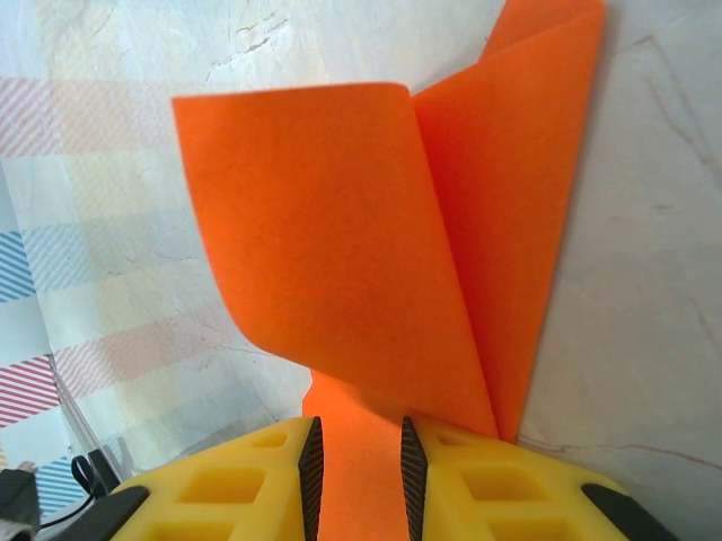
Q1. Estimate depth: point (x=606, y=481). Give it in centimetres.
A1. Roughly 6.3 cm

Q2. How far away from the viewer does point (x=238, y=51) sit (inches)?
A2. Roughly 4.3 in

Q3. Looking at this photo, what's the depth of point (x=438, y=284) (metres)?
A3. Roughly 0.071 m

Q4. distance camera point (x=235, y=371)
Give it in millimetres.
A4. Roughly 156 mm

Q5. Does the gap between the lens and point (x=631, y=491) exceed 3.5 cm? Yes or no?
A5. Yes

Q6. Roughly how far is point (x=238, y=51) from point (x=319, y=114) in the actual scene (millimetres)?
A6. Roughly 58 mm

